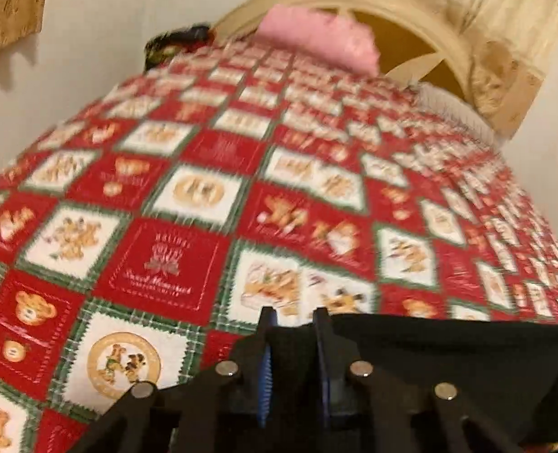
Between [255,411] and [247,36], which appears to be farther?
[247,36]

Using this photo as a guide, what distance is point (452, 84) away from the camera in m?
1.308

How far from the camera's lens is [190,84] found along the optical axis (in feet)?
1.684

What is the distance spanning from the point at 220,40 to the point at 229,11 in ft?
0.647

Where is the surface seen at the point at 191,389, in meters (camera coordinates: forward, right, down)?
(0.063, -0.024, 0.043)

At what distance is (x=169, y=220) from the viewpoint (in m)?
0.254

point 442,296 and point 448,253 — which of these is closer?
point 442,296

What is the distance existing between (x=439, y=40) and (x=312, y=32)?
2.729 ft

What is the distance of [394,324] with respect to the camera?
144 millimetres

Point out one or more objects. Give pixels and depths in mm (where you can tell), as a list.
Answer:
- black pants (460, 361)
- pink pillow (320, 36): 1000 mm

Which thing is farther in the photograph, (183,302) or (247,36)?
(247,36)

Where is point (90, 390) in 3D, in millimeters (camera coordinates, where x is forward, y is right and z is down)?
(131, -130, 106)

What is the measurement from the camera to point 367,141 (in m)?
0.547

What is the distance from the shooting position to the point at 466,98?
4.394 ft

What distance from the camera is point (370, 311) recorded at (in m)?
0.245

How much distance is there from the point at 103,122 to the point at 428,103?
4.612 feet

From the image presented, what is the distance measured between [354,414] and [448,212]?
0.460 m

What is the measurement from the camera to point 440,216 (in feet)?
1.301
